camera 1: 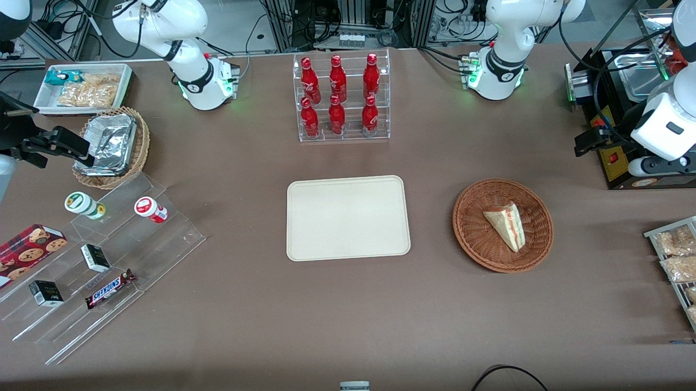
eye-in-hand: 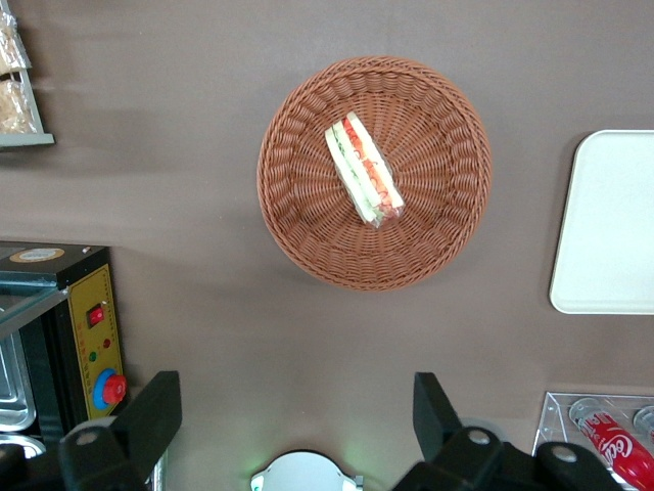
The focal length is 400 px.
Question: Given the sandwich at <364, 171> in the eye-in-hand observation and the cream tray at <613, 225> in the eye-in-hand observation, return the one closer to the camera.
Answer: sandwich

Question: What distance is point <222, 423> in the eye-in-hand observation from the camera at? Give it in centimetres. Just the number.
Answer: 68.1

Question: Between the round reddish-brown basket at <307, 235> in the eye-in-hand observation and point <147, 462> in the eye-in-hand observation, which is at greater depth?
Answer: round reddish-brown basket at <307, 235> in the eye-in-hand observation

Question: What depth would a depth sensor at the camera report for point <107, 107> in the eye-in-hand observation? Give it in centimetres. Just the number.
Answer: 53.0

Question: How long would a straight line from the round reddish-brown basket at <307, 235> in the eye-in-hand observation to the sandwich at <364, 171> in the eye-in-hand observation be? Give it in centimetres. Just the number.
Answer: 14.3

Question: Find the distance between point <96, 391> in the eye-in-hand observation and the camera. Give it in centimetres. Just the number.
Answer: 55.9

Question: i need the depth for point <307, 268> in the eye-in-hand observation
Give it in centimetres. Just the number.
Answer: 53.6

